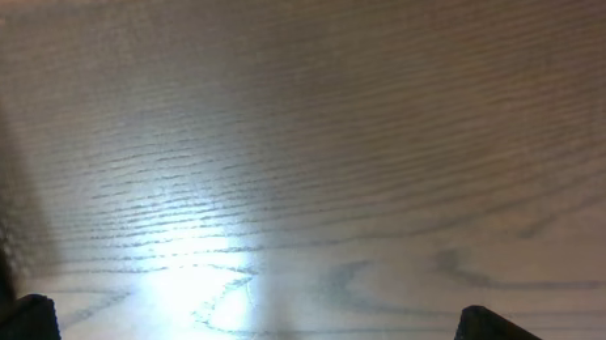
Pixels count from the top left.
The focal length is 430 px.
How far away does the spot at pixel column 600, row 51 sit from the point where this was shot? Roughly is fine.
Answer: Roughly 26 cm from the viewpoint.
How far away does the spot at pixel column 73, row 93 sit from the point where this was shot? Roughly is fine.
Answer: Roughly 24 cm from the viewpoint.
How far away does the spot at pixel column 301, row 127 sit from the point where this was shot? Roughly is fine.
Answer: Roughly 25 cm from the viewpoint.
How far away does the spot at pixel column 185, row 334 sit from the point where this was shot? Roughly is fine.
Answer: Roughly 29 cm from the viewpoint.
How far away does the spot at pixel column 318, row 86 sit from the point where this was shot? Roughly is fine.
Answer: Roughly 25 cm from the viewpoint.
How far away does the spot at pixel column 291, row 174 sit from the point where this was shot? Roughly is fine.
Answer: Roughly 26 cm from the viewpoint.
